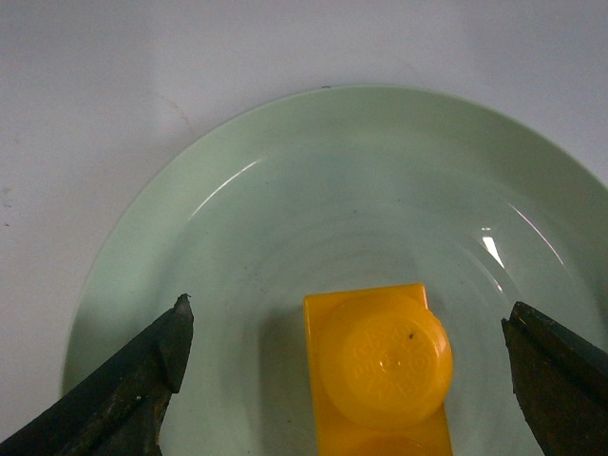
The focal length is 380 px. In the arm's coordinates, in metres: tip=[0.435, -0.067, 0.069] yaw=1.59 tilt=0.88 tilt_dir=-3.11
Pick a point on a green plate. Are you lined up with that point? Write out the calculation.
Green plate: pixel (237, 191)
Going straight down, the gripper lands at: (345, 323)
Offset right in the picture ~ -0.035 m
Offset up in the picture ~ 0.049 m
Picture right, in the arm's axes = (cos(yaw), sin(yaw)) = (cos(1.59), sin(1.59)) = (-0.019, 1.000)
Picture up, in the arm's axes = (-sin(yaw), cos(yaw)) = (-1.000, -0.019)
Move = offset right * picture right + offset up * picture up = -0.035 * (-0.019, 1.000) + 0.049 * (-1.000, -0.019) = (-0.048, -0.036) m
Goal = tip + move = (0.435, -0.067) + (-0.048, -0.036) = (0.387, -0.103) m
Distance to move = sqrt((-0.048)**2 + (-0.036)**2) = 0.060 m
Lined up (within 0.02 m)? 0.060 >= 0.02, so no
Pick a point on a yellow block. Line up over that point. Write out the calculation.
Yellow block: pixel (380, 366)
Going straight down, the gripper lands at: (345, 323)
Offset right in the picture ~ 0.006 m
Offset up in the picture ~ -0.011 m
Picture right, in the arm's axes = (cos(yaw), sin(yaw)) = (cos(1.59), sin(1.59)) = (-0.019, 1.000)
Picture up, in the arm's axes = (-sin(yaw), cos(yaw)) = (-1.000, -0.019)
Move = offset right * picture right + offset up * picture up = 0.006 * (-0.019, 1.000) + (-0.011) * (-1.000, -0.019) = (0.011, 0.006) m
Goal = tip + move = (0.435, -0.067) + (0.011, 0.006) = (0.446, -0.061) m
Distance to move = sqrt(0.011**2 + 0.006**2) = 0.013 m
Lined up before the move (within 0.02 m)? 0.013 < 0.02, so yes
